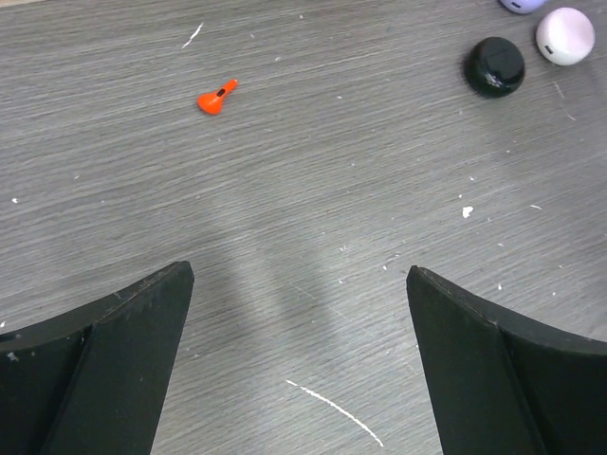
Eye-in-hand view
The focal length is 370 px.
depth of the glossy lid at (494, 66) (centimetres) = 29.0
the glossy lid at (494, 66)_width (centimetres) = 4.6
